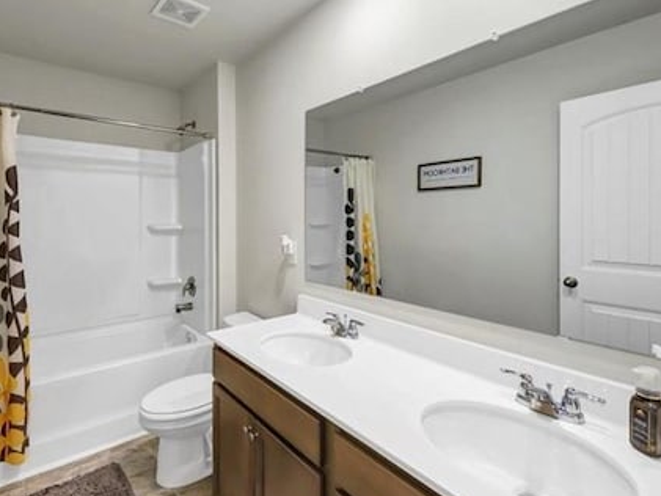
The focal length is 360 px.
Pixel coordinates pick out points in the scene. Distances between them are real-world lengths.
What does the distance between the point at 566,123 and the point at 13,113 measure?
255 centimetres

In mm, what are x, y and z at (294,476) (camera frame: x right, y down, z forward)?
(-121, 690, 1157)

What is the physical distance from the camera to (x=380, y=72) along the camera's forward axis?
1517 millimetres

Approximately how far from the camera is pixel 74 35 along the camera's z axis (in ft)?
6.45

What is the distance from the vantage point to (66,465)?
6.52 feet

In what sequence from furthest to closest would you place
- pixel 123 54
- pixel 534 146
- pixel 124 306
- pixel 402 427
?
1. pixel 124 306
2. pixel 123 54
3. pixel 534 146
4. pixel 402 427

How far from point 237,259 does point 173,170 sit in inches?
42.1

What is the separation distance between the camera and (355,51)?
162 centimetres

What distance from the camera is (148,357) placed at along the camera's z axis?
2.28 m

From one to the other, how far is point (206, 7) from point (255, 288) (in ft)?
5.42

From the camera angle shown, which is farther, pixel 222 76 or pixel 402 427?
pixel 222 76

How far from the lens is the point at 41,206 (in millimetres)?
2364

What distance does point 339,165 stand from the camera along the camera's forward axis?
1.76 m

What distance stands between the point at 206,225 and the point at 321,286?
108cm

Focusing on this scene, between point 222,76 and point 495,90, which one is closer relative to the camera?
point 495,90

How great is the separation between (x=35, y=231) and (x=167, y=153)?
1104 mm

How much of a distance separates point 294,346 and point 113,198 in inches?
78.2

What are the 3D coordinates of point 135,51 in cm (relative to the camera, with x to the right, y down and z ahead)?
(-130, -131, 218)

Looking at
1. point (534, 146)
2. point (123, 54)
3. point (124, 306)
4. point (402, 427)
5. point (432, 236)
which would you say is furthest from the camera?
point (124, 306)

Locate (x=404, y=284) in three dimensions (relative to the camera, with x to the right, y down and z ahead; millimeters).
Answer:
(292, 144, 1551)

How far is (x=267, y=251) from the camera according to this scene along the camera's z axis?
2239mm

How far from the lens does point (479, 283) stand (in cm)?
132

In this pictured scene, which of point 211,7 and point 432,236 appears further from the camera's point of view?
point 211,7
